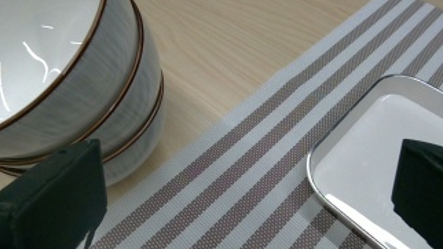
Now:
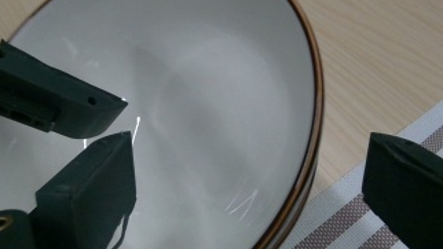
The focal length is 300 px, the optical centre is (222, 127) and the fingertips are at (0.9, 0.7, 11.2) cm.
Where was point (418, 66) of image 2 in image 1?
[291, 28]
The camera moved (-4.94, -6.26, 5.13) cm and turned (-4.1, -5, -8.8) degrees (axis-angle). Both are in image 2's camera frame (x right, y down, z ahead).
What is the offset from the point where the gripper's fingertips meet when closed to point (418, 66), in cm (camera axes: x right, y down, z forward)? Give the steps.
Match in image 1: (291, 28)
Lens distortion: small
With the camera's turn undone = (291, 28) rotated by (4.1, 5, 8.8) degrees = (338, 15)
Disparity in x = 338 - 418 = -80 px
Pixels from centre = 338 - 222 = 116 px
Depth = (focal length * move right - pixels from centre * move ahead) / disparity = (300 * (-4.94) - 116 * 5.13) / (-80) = (-1482 - 595.08) / (-80) = -2077.08 / (-80) = 26.0 cm
Right of the camera: about 17.2 cm
Down from the camera: about -5.3 cm
From the fingertips = (right, down, depth) - fingertips = (17.2, -5.3, 26.0) - (0.9, 0.7, 11.2) = (16.3, -6.0, 14.8) cm
Would the fingertips close on that exact spot? no
